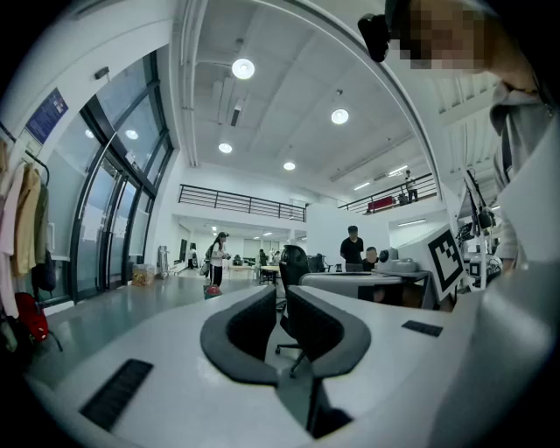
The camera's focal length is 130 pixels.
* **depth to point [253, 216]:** 6.01 meters
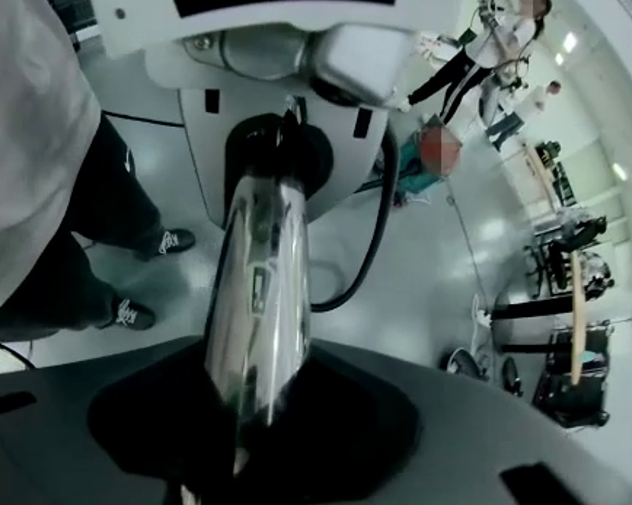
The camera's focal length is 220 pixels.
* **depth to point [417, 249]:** 1.49 meters
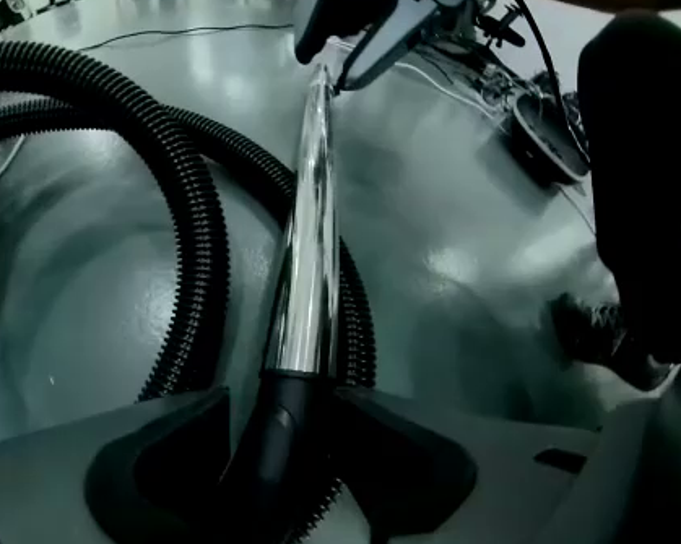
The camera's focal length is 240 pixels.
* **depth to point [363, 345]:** 0.19 meters
